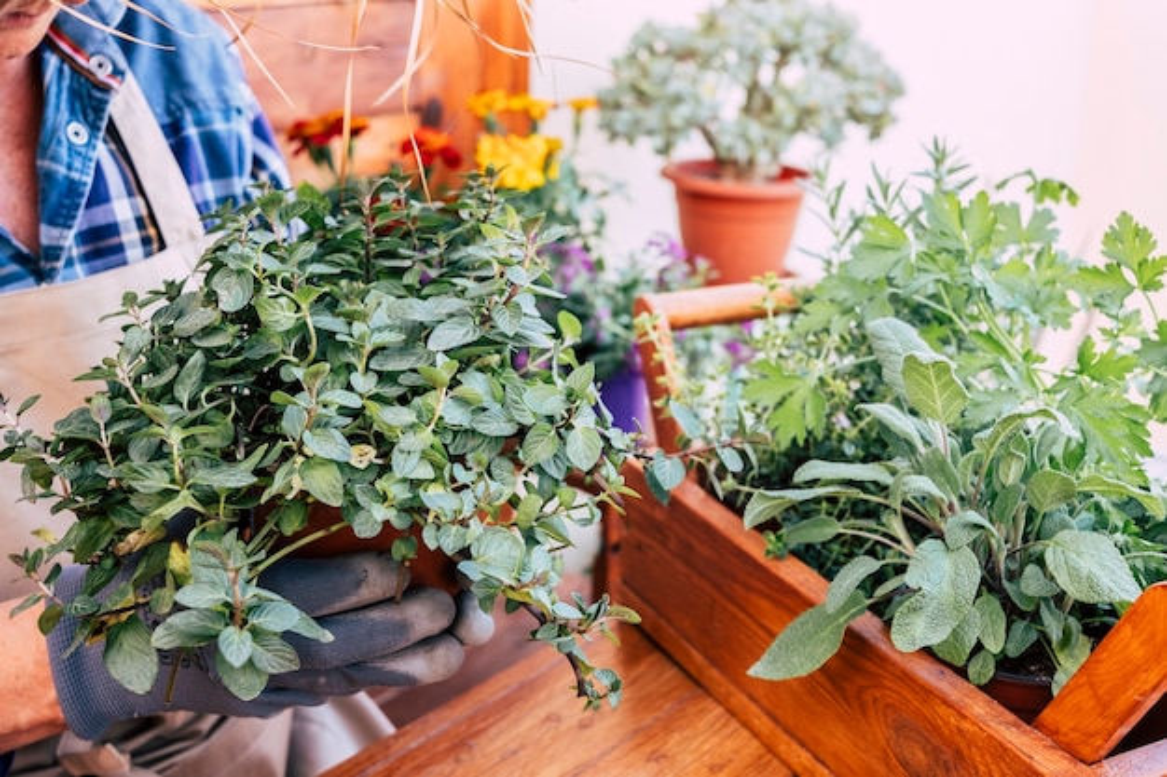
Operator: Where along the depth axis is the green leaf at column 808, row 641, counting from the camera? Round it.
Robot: 0.66 meters.
